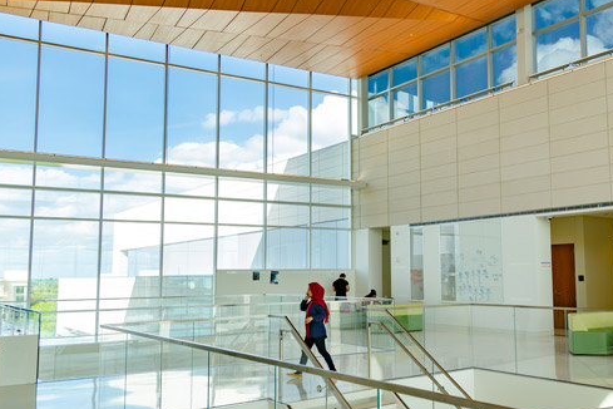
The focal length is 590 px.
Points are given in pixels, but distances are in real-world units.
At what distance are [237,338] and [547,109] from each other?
9039 mm

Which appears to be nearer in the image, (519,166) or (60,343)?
(60,343)

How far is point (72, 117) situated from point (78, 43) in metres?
2.03

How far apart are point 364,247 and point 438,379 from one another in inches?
404

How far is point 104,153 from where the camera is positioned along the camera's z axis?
1617cm

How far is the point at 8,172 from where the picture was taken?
593 inches

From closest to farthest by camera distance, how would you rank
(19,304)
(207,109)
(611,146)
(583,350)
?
(583,350) < (611,146) < (19,304) < (207,109)

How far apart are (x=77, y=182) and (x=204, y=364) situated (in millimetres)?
12457

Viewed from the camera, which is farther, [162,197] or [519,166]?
[162,197]

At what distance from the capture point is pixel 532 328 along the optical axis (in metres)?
9.36

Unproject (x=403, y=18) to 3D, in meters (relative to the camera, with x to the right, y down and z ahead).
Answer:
(2.38, -4.59, 14.65)

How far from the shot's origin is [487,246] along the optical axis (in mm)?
15159

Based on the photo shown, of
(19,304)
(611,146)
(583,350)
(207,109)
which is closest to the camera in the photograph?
(583,350)

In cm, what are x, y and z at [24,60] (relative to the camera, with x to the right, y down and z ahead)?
(-728, -370, 1540)

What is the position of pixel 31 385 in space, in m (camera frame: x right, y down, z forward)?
(-3.83, 2.53, 8.25)

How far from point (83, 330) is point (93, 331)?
0.56 metres

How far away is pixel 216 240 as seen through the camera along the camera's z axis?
17714 mm

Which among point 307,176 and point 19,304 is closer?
point 19,304

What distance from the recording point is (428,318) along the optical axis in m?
9.90

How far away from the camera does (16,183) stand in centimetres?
1511

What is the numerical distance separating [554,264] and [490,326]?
299 inches

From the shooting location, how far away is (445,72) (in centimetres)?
1700

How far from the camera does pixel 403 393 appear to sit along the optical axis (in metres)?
2.59
